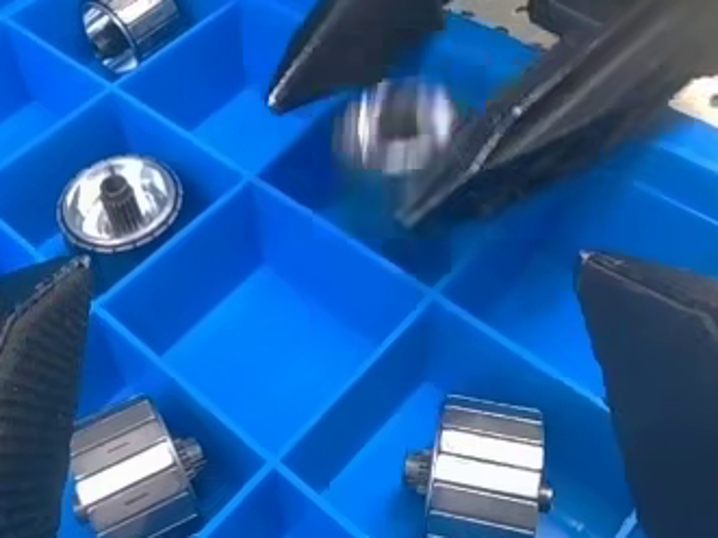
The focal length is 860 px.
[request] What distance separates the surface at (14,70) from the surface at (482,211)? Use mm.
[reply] about 176 millimetres
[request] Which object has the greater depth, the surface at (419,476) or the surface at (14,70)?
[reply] the surface at (14,70)
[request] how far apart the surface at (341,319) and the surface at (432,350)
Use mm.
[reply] about 32 millimetres
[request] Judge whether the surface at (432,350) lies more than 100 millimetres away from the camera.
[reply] yes
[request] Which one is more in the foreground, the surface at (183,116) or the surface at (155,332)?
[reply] the surface at (155,332)
